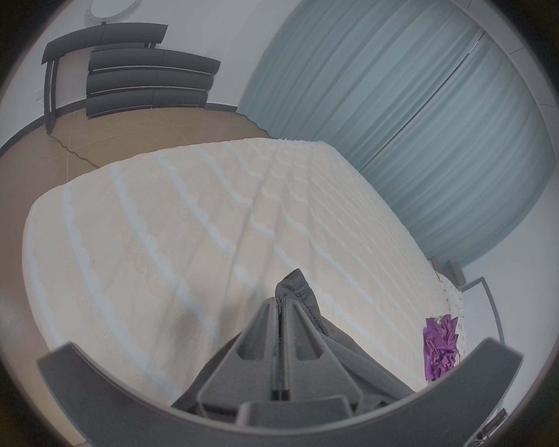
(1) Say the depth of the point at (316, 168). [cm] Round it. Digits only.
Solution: 54
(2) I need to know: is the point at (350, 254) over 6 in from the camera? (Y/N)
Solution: Y
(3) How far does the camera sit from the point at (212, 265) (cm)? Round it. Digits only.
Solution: 17
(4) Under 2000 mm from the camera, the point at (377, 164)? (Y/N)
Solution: Y
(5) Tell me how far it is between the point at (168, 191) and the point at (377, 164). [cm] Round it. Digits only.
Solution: 156
